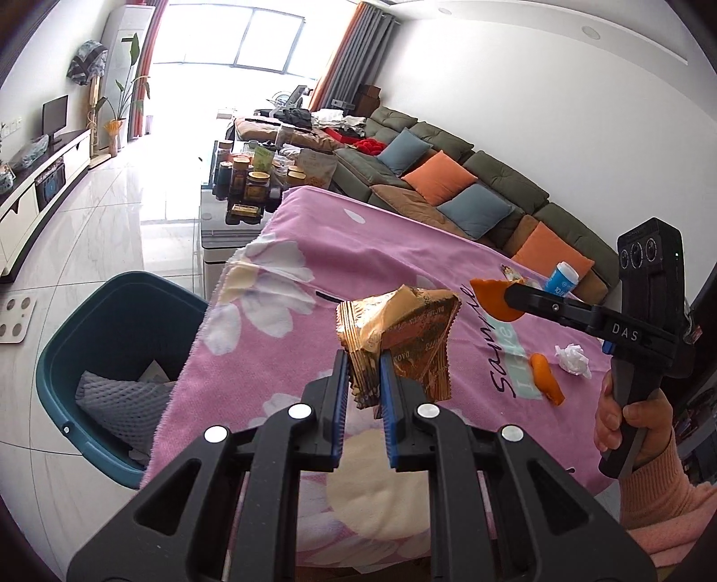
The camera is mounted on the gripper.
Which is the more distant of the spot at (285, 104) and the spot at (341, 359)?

spot at (285, 104)

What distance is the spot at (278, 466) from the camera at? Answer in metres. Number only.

0.05

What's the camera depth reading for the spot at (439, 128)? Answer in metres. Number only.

2.14

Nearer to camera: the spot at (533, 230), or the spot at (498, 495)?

spot at (498, 495)

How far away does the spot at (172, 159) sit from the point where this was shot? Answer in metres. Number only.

1.99

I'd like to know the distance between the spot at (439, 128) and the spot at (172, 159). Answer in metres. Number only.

2.57

